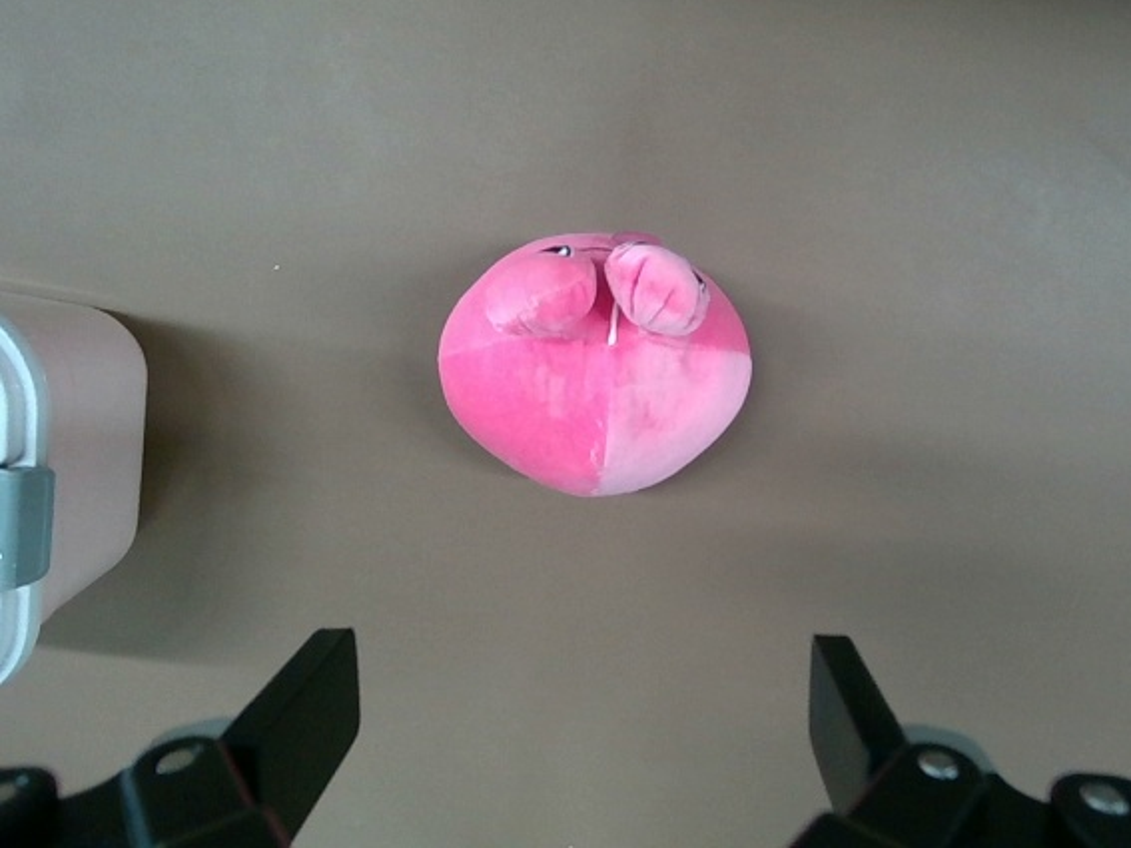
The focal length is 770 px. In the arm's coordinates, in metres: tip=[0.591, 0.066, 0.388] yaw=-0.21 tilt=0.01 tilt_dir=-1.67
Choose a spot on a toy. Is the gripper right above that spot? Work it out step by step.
Toy: at (595, 364)
Going straight down, the gripper lands at: (618, 419)
Gap right in the picture ≈ -0.012 m
Gap up in the picture ≈ 0.032 m
Picture right, in the arm's axes = (cos(yaw), sin(yaw)) = (cos(-0.21), sin(-0.21)) = (0.978, -0.208)
Picture up, in the arm's axes = (-sin(yaw), cos(yaw)) = (0.208, 0.978)
Move = gap right × picture right + gap up × picture up = -0.012 × (0.978, -0.208) + 0.032 × (0.208, 0.978) = (-0.005, 0.034) m
New position = tip + move = (0.591, 0.066) + (-0.005, 0.034) = (0.586, 0.100) m
Length of the move = √((-0.005)² + 0.034²) = 0.034 m
Lined up (within 0.02 m)? 0.034 ≥ 0.02, so no
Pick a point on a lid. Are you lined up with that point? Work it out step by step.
Lid: at (24, 400)
Going straight down, the gripper lands at: (618, 419)
Gap right in the picture ≈ -0.311 m
Gap up in the picture ≈ 0.018 m
Picture right, in the arm's axes = (cos(yaw), sin(yaw)) = (cos(-0.21), sin(-0.21)) = (0.978, -0.208)
Picture up, in the arm's axes = (-sin(yaw), cos(yaw)) = (0.208, 0.978)
Move = gap right × picture right + gap up × picture up = -0.311 × (0.978, -0.208) + 0.018 × (0.208, 0.978) = (-0.300, 0.082) m
New position = tip + move = (0.591, 0.066) + (-0.300, 0.082) = (0.291, 0.148) m
Length of the move = √((-0.300)² + 0.082²) = 0.311 m
Lined up (within 0.02 m)? 0.311 ≥ 0.02, so no
